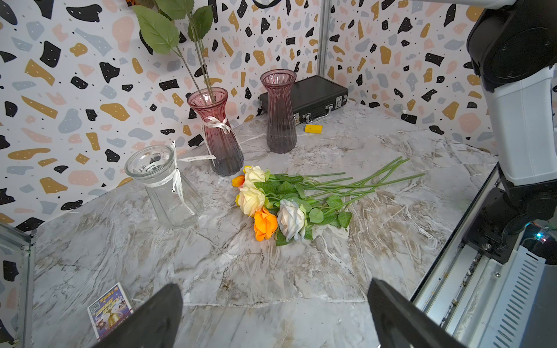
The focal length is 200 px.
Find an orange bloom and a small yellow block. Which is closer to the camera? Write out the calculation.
Orange bloom: at (265, 225), depth: about 43.1 cm
Small yellow block: at (312, 128), depth: about 69.4 cm
Comparison: 43.1 < 69.4
Closer: orange bloom
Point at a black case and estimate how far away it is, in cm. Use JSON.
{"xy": [318, 96], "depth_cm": 74.2}
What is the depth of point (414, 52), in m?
0.662
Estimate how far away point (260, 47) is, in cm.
72.7
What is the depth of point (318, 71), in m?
0.980
